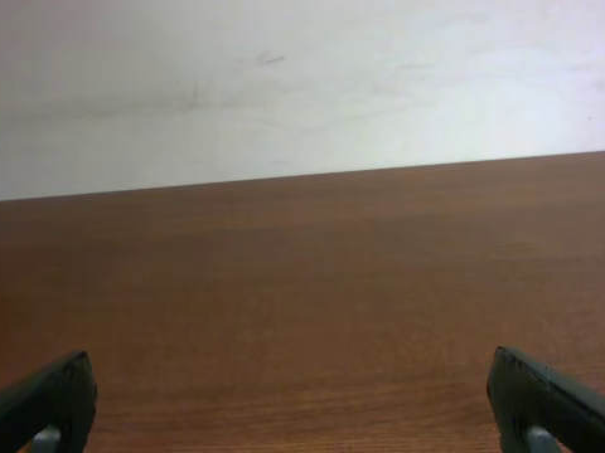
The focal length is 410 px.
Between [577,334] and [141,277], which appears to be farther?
[141,277]

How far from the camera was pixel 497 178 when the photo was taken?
1.873 ft

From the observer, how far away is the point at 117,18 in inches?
20.78

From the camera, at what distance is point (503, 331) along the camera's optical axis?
330mm

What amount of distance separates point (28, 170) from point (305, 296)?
51.9 centimetres

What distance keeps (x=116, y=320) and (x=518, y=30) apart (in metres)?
0.59

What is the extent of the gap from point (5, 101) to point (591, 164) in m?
0.84

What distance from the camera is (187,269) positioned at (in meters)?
0.44

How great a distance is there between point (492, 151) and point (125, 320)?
0.55 meters

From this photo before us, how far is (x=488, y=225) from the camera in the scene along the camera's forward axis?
18.40 inches

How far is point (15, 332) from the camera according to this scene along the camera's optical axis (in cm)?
37.7

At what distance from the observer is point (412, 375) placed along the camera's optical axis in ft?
0.99

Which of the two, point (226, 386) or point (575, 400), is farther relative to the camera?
point (226, 386)

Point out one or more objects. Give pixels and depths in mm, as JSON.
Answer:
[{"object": "pale wall", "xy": [294, 87], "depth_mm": 570}]

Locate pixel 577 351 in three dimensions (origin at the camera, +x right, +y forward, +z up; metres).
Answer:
(0.205, 0.305, -0.093)

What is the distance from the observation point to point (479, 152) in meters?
0.62

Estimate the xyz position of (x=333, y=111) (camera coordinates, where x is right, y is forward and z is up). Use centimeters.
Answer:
(4.4, 58.7, 16.5)

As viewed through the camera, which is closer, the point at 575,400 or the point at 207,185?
the point at 575,400
